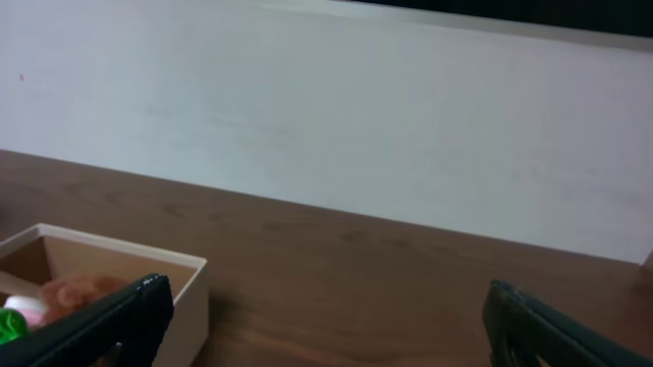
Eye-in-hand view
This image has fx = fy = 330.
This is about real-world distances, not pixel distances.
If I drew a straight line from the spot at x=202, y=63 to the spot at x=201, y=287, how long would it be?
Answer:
About 422 millimeters
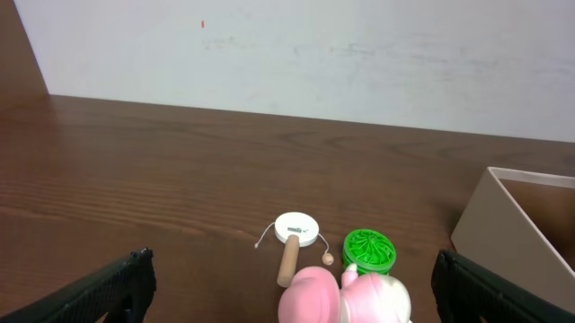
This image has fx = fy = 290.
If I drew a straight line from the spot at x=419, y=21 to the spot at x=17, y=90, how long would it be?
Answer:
About 765 millimeters
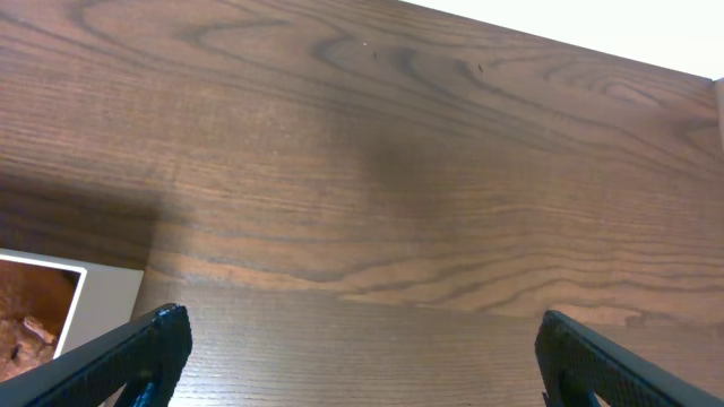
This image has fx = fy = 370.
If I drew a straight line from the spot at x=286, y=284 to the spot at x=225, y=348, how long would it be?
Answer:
About 76 millimeters
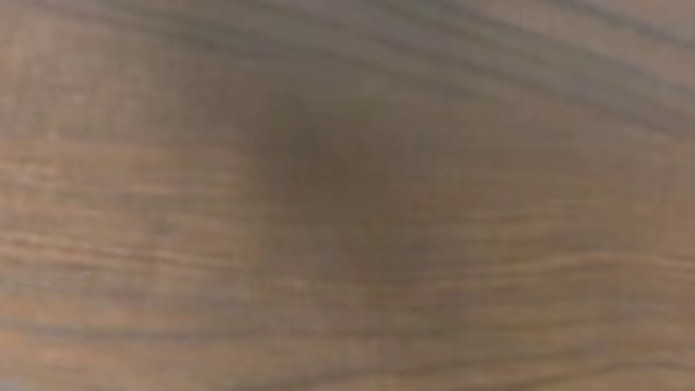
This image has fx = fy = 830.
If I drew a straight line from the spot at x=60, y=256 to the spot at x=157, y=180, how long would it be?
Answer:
About 56 millimeters
